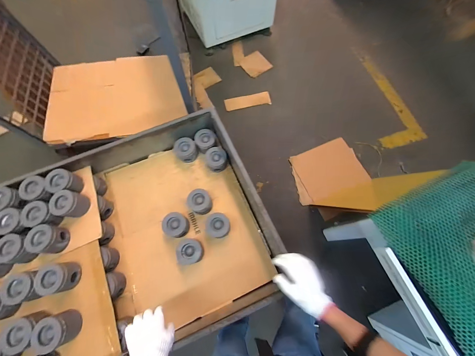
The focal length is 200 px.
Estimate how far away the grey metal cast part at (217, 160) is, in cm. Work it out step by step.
Edge pixels: (216, 146), (216, 172)
Physical size ≈ 11.2 cm
Size in the image = 172 - 146 = 26 px
Distance from the camera = focal length * physical size / size in the image = 200 * 11.2 / 26 = 86.2 cm
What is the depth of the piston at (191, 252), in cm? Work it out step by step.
Edge pixels: (175, 252), (203, 252)
Physical size ≈ 10.6 cm
Size in the image = 203 - 175 = 28 px
Distance from the camera = focal length * physical size / size in the image = 200 * 10.6 / 28 = 75.7 cm
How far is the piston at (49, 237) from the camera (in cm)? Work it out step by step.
Edge pixels: (24, 238), (70, 238)
Physical size ≈ 15.9 cm
Size in the image = 70 - 24 = 46 px
Distance from the camera = focal length * physical size / size in the image = 200 * 15.9 / 46 = 69.1 cm
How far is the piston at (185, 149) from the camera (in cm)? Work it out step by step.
Edge pixels: (185, 137), (185, 162)
Physical size ≈ 11.1 cm
Size in the image = 162 - 137 = 25 px
Distance from the camera = focal length * physical size / size in the image = 200 * 11.1 / 25 = 88.8 cm
